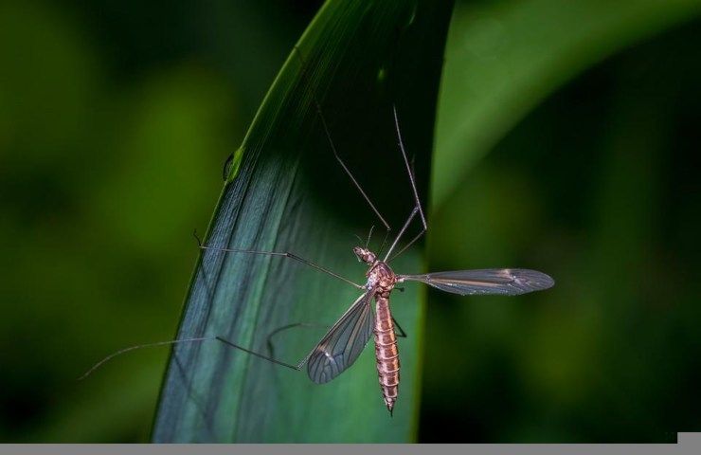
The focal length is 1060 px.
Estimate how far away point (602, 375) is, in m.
0.15
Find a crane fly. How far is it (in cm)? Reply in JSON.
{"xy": [376, 290], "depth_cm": 11.9}
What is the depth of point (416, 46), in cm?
10.2
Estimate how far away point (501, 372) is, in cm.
14.9
